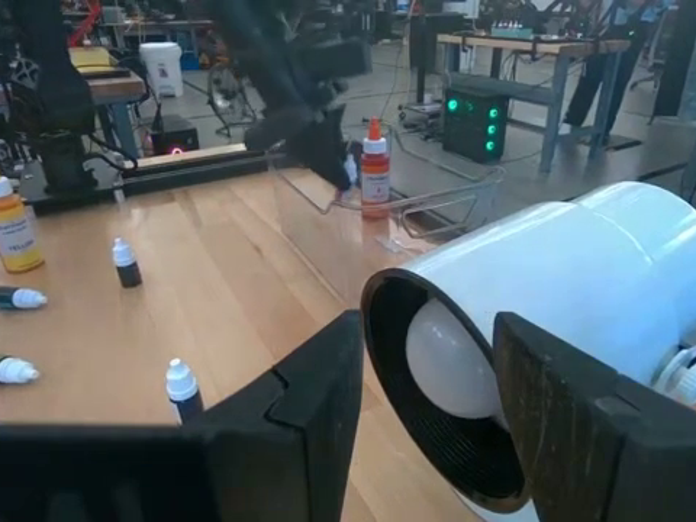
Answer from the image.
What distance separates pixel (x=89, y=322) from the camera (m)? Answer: 0.417 metres
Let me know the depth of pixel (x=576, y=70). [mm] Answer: 3475 millimetres
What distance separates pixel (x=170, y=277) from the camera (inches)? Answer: 18.8 inches
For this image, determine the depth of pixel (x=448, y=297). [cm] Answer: 15.8 centimetres
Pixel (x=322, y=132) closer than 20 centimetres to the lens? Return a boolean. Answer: False
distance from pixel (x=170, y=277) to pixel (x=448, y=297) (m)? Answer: 0.383 metres
